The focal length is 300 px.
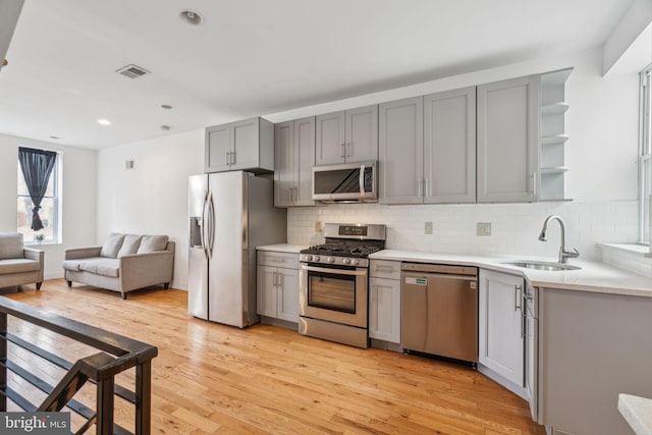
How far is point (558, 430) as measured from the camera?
1.77 m

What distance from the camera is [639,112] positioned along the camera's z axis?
2.49m

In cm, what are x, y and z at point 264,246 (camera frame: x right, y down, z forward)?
(-76, 35, 374)

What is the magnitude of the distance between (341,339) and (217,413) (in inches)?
54.0

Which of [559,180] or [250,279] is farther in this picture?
[250,279]

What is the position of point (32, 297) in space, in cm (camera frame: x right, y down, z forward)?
(-441, 121, 456)

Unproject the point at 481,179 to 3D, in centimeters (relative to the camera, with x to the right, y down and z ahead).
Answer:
(140, -34, 274)

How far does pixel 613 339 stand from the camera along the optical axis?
1654 mm

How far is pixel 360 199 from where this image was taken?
3270mm

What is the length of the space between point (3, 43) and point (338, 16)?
6.25 ft

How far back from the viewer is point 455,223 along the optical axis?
10.2ft

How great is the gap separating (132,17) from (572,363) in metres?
3.69

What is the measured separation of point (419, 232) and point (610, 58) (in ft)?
6.91

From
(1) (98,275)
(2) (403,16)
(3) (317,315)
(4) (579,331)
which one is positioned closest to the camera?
(4) (579,331)

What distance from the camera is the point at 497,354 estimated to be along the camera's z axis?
232 cm

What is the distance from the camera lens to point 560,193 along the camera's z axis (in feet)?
8.82

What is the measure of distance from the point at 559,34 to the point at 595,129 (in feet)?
2.83

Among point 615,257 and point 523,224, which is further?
point 523,224

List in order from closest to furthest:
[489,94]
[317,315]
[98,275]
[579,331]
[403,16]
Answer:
[579,331] → [403,16] → [489,94] → [317,315] → [98,275]

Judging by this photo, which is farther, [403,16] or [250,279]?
[250,279]

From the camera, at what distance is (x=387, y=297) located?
287 cm

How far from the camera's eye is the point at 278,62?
290cm

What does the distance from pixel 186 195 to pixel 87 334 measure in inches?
179
